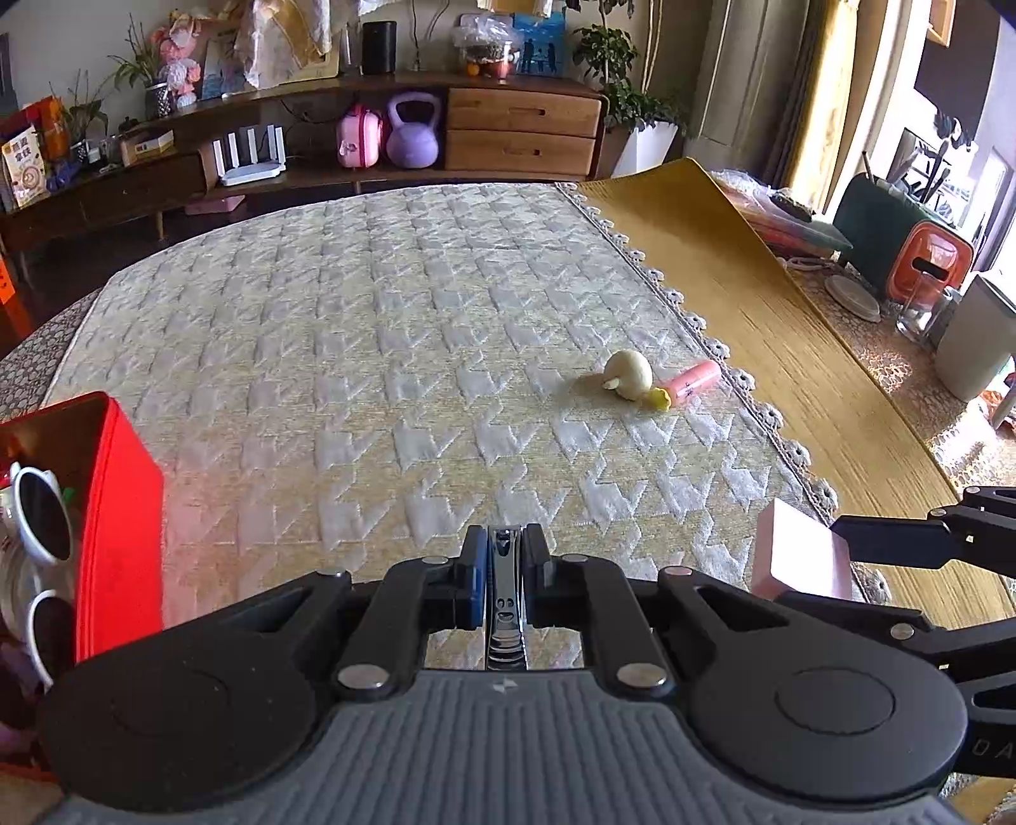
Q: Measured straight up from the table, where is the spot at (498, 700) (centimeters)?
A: Approximately 13.0 cm.
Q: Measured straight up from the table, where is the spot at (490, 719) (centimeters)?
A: Approximately 13.2 cm.
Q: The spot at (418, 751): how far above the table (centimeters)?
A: Approximately 13.4 cm.
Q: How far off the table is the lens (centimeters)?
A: Approximately 19.6 cm.
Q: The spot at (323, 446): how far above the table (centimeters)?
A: Approximately 0.0 cm.
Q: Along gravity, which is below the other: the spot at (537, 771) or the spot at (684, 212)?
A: The spot at (684, 212).
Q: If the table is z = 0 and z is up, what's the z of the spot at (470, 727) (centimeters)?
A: Approximately 13.2 cm.
